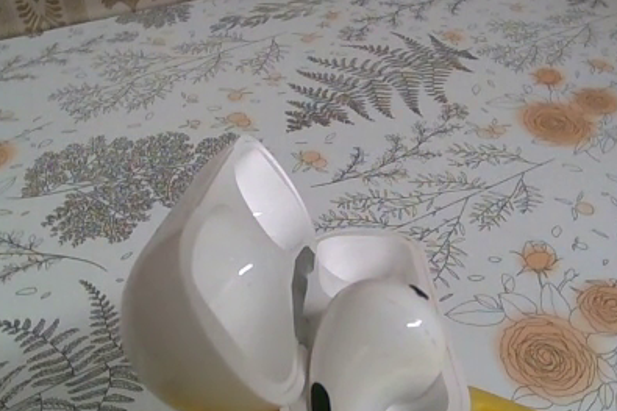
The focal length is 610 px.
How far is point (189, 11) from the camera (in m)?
0.48
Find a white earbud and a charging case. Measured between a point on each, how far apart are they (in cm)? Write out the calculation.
White earbud: pixel (378, 349), depth ≈ 6.7 cm
Charging case: pixel (225, 297), depth ≈ 6.6 cm
Gap in the image plane ≈ 1.8 cm
Depth gap = 6.7 - 6.6 = 0.1 cm
Distance = √(gap in the image plane² + depth gap²) = √(1.8² + 0.1²) = 1.8 cm
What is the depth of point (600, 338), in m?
0.26
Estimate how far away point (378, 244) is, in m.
0.11
